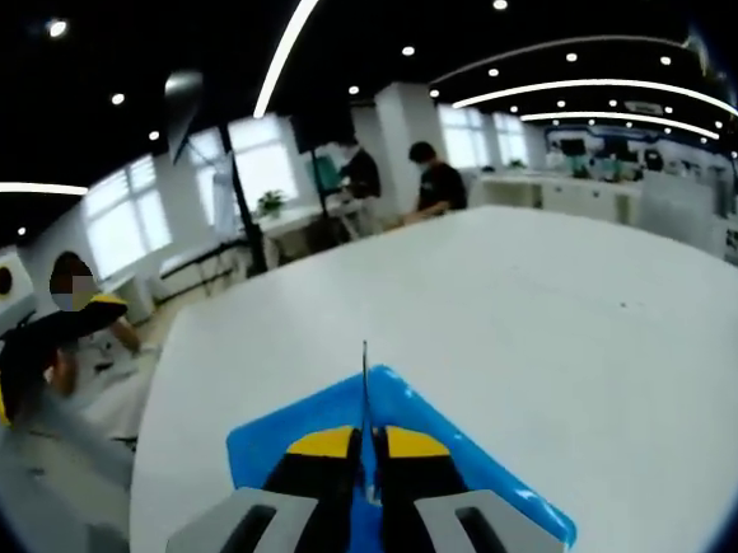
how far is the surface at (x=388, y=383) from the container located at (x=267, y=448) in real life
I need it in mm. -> 94 millimetres.
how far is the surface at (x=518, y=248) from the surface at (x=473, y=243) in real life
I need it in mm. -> 110 millimetres.
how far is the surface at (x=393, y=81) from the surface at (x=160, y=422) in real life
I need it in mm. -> 4188 millimetres.
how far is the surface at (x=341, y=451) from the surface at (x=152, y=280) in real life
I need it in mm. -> 4275 millimetres.
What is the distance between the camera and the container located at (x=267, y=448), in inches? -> 5.6 inches.
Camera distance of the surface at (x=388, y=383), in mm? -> 171 millimetres.
